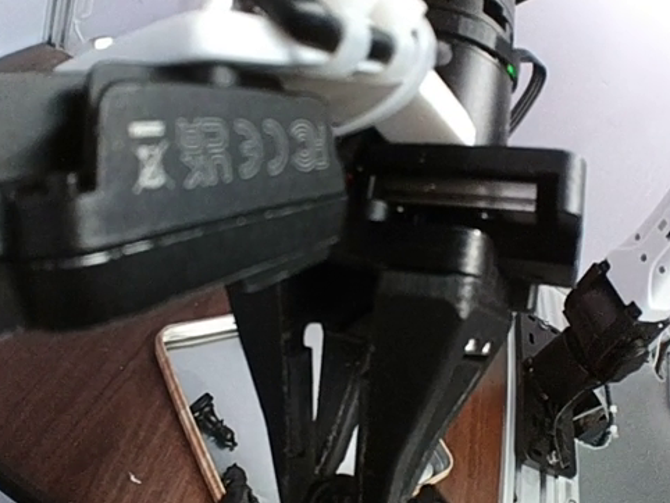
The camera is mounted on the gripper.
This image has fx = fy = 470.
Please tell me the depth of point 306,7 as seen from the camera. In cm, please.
4.6 cm
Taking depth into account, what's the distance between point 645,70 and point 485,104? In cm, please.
48.4 cm
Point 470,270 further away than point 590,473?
nope
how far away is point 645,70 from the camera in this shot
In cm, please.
43.1 cm
